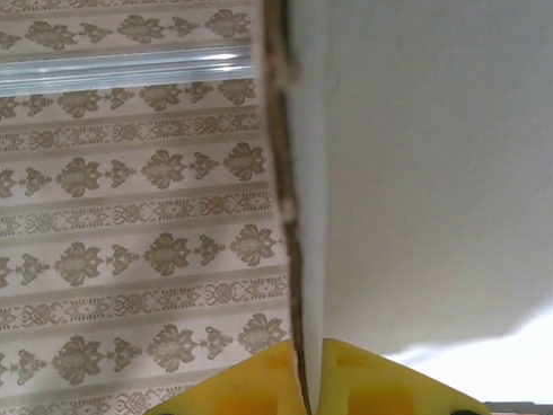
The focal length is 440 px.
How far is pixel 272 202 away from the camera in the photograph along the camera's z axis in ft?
2.386

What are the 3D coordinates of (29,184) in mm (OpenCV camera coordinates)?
(-395, -38, 731)

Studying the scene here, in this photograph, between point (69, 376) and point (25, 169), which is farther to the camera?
point (25, 169)

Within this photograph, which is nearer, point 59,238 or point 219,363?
point 219,363

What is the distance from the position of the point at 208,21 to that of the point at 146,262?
0.389 meters

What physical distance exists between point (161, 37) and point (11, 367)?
546 mm

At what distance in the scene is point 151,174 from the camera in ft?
2.422

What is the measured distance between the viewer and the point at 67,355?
2.189 ft

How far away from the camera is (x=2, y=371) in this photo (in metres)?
0.661

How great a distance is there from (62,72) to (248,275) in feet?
1.517

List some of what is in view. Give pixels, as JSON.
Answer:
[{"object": "upright white panel", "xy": [485, 130]}]

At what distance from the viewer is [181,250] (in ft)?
2.319

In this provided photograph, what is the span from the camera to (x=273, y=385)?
0.073m

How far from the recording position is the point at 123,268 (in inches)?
27.56

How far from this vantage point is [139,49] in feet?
2.437

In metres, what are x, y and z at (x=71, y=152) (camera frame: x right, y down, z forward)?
(-0.336, -0.091, 0.745)

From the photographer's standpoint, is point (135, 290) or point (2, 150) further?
point (2, 150)

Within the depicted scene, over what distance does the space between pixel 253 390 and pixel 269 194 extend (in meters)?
0.661
